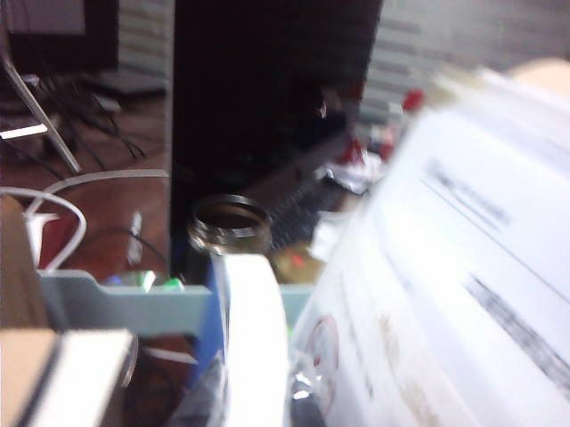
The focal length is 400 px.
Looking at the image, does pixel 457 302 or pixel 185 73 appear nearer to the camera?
pixel 457 302

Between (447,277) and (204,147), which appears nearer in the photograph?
(447,277)

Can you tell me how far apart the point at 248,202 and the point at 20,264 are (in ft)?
0.845

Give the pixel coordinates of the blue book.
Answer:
[254, 321]

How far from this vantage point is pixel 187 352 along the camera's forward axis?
1.377ft

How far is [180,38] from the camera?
30.3 cm

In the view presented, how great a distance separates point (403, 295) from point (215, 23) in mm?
283

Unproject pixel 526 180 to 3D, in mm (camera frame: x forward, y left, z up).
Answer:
(139, -80, 12)

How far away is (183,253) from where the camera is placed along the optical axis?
401 mm

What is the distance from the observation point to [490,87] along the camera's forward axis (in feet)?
0.557

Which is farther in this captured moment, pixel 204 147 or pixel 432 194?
pixel 204 147

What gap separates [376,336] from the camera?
5.89 inches

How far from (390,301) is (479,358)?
0.124 ft

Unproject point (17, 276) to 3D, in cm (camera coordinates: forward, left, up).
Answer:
(17.2, 11.6, -2.6)

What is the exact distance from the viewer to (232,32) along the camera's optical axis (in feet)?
1.197

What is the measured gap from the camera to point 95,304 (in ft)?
0.790

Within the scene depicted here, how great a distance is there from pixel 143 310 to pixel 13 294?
0.301ft

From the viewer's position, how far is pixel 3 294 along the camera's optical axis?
15.7 centimetres
